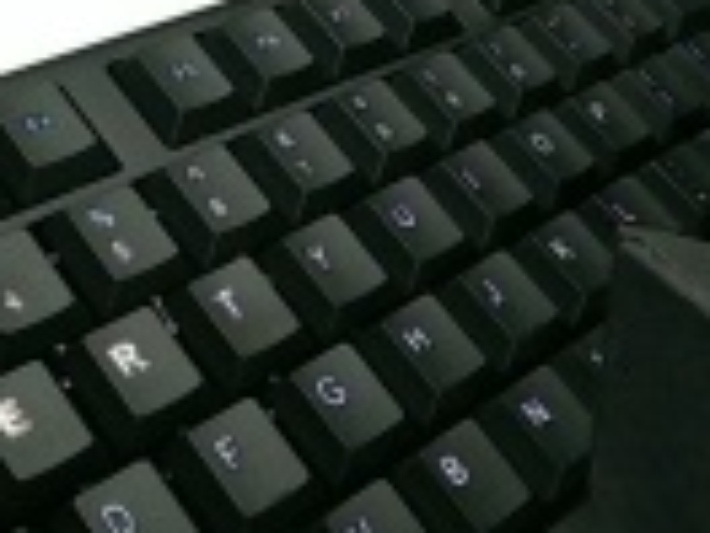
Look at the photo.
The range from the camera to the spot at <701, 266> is 94 millimeters.
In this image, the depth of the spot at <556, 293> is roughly 203 millimeters.
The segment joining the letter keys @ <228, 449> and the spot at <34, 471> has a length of 27 millimeters.
